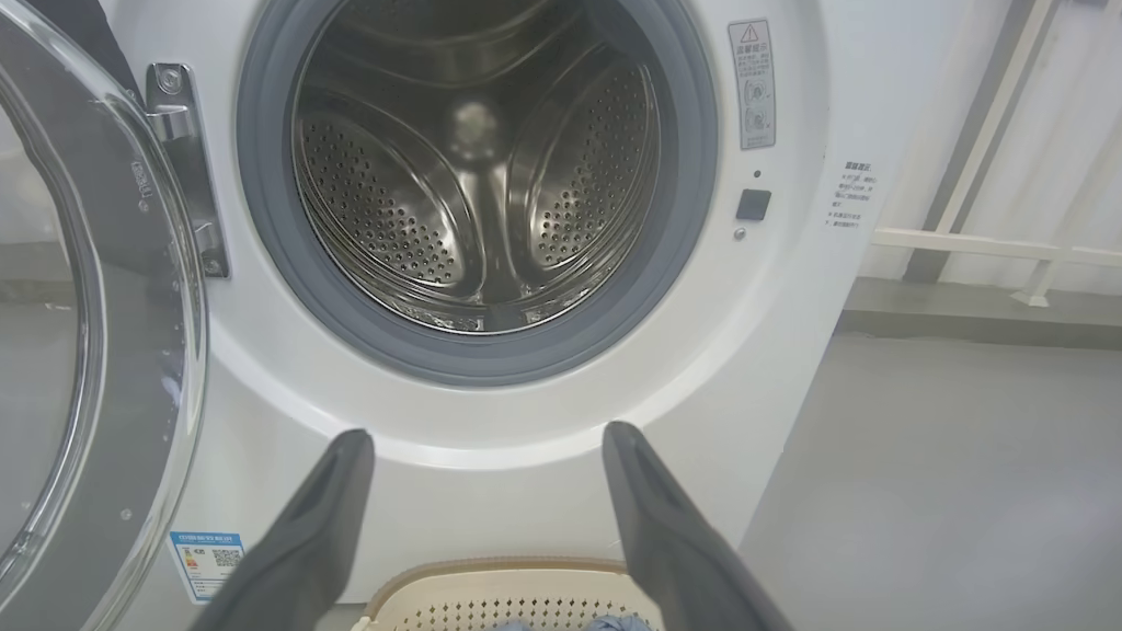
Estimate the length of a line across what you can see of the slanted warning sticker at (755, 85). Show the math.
Physical size ~ 8.0 cm
Edge pixels: (748, 21), (762, 147)
Size in the image = sqrt((762 - 748)**2 + (147 - 21)**2) = 127 px
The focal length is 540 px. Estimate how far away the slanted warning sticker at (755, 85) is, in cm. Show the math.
Depth = focal length * physical size / size in the image = 540 * 8.0 / 127 = 34.0 cm
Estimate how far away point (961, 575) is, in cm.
70.1
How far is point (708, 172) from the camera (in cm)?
38.0
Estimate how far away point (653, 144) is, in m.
0.39
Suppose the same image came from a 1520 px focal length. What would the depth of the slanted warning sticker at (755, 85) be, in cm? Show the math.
Depth = focal length * physical size / size in the image = 1520 * 8.0 / 127 = 95.7 cm
